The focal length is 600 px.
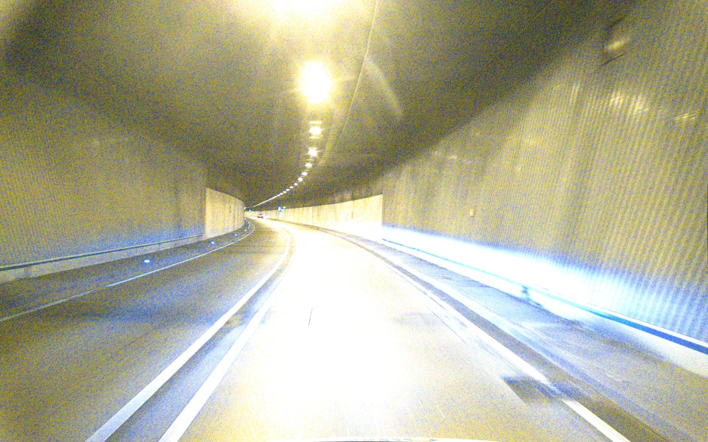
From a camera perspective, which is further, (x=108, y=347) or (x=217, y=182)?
(x=217, y=182)

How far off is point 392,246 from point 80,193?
16.4 meters

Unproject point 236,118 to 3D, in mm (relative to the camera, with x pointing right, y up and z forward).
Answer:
(-4388, 3349, 21197)

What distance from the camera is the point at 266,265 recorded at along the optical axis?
61.9 feet

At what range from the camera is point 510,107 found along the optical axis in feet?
38.5

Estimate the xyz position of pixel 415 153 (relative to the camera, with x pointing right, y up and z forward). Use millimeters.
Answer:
(2185, 2395, 23416)

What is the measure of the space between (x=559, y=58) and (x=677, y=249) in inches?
168

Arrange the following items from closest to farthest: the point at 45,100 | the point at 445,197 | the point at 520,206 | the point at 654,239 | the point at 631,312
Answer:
the point at 654,239 → the point at 631,312 → the point at 520,206 → the point at 45,100 → the point at 445,197

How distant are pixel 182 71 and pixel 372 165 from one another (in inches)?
931

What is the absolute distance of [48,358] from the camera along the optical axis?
6.38 m

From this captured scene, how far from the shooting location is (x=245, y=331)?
8036 mm

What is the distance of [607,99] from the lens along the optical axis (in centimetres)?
760

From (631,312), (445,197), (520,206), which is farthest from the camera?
(445,197)

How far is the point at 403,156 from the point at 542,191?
16.6 meters

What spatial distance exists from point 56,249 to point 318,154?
21.8 meters

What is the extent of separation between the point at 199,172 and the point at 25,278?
17438mm

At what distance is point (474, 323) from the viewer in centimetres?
875

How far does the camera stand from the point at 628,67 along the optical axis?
7.09m

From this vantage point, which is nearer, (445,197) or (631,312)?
(631,312)

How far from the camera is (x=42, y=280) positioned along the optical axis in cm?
1210

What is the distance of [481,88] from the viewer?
557 inches

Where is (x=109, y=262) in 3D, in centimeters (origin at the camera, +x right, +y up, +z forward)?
(-689, -117, 1638)

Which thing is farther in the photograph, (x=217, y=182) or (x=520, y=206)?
(x=217, y=182)
